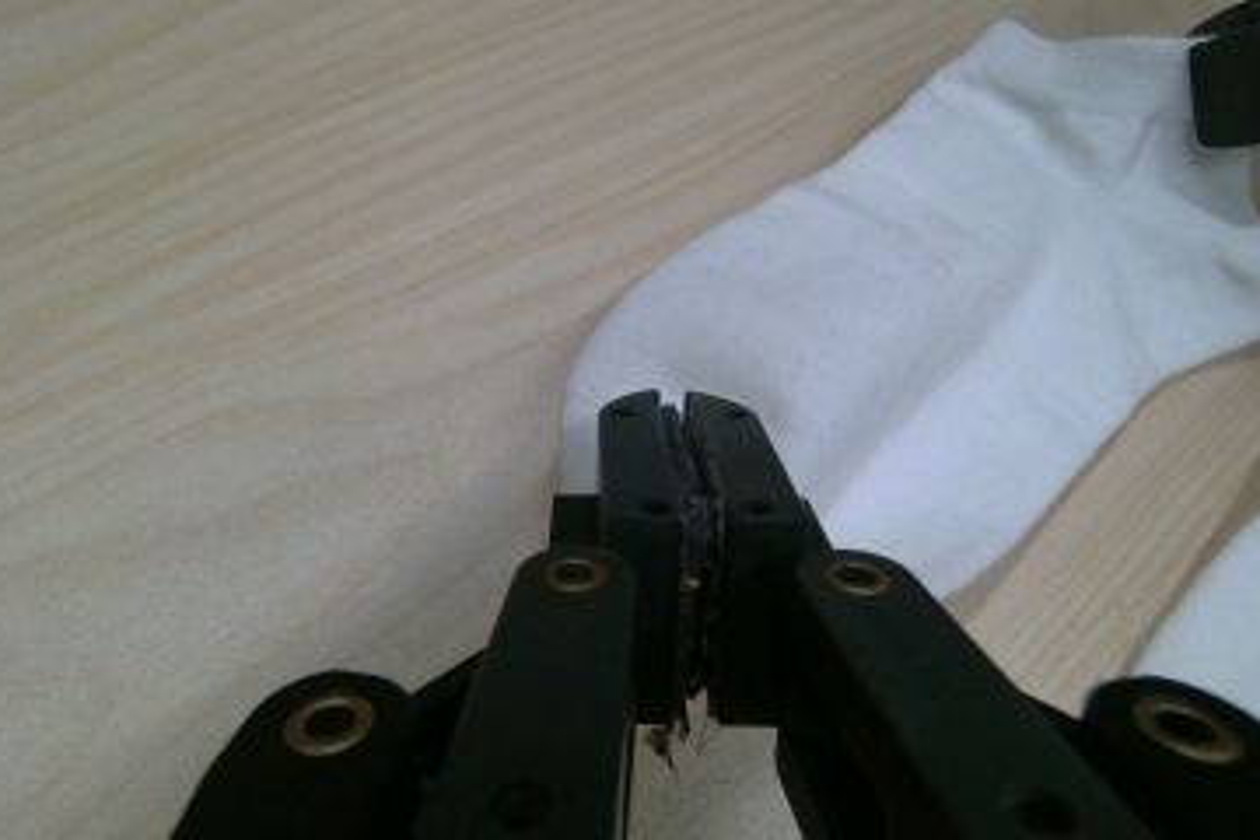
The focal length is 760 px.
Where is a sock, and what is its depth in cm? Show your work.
Location: (950, 302)
Endpoints: (813, 178), (1048, 505)
Span in pixels = √((1048 - 813)² + (505 - 178)²) = 403 px
Actual span ≈ 8.3 cm
Depth = focal length · actual span / span in pixels = 760 · 8.3 / 403 = 15.7 cm
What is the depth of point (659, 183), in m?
0.17
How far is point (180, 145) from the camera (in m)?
0.15
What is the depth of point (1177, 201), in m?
0.18
